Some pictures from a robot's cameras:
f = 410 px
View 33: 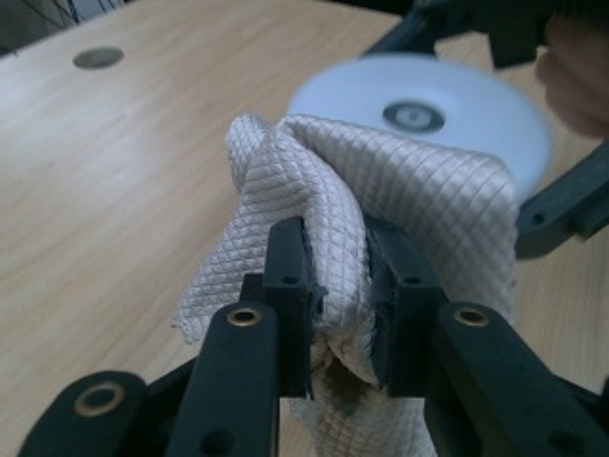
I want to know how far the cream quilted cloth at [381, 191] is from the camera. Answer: ~9.8cm.
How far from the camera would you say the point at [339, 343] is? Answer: ~8.7cm.
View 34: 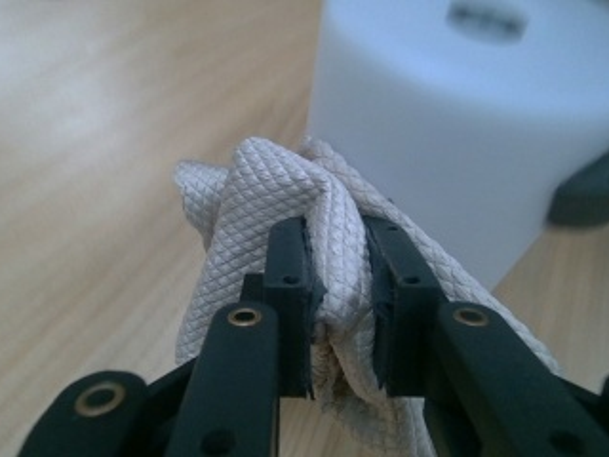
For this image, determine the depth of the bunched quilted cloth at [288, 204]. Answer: ~9.5cm.
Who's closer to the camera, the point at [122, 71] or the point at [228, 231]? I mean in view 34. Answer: The point at [228, 231].
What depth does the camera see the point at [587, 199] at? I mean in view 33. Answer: ~11.3cm.
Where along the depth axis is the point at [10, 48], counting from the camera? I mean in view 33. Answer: ~160.7cm.
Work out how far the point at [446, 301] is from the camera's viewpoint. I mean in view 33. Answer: ~7.5cm.
